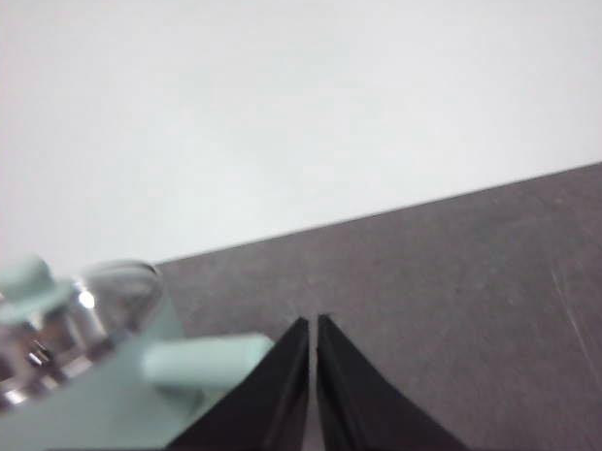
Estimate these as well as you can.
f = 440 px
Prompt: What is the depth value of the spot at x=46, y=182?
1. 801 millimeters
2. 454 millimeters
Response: 1

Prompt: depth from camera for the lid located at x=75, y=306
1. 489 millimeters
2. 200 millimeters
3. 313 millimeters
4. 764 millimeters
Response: 3

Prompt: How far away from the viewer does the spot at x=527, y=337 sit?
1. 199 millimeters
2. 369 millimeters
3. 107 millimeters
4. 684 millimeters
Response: 2

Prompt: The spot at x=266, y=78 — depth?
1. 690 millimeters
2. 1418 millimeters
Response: 1

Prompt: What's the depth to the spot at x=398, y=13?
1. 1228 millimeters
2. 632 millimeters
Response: 2

